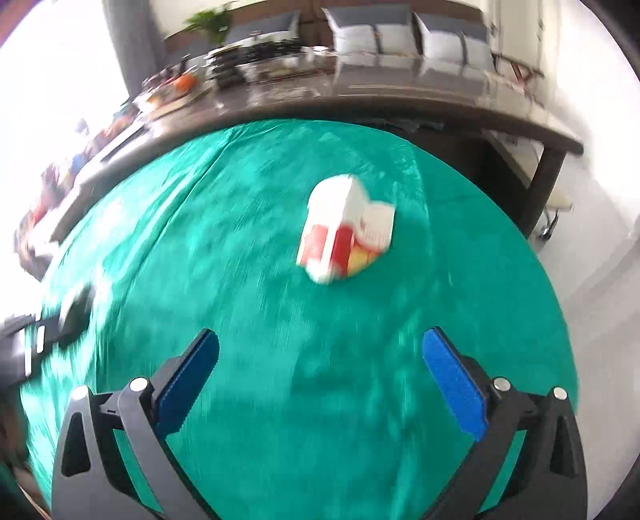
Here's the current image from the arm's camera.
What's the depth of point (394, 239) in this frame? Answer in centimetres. 17.3
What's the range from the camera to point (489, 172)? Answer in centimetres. 61.3
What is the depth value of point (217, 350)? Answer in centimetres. 10.7
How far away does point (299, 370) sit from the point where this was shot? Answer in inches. 5.0
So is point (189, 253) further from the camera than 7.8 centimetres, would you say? yes
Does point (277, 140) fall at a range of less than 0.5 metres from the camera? yes
